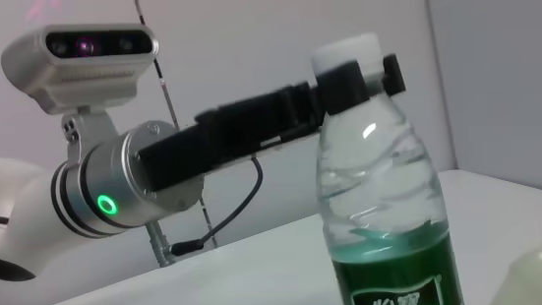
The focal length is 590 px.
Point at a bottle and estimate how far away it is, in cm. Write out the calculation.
Location: (380, 192)
Edges: (326, 240), (445, 211)
Apparent span = √((445 − 326)² + (240 − 211)²) = 122 px
Physical span ≈ 5.8 cm
Depth = focal length × physical span / apparent span = 590 × 5.8 / 122 = 28.0 cm
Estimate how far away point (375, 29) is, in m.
0.755
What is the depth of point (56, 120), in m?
0.681
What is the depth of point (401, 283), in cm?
28.1
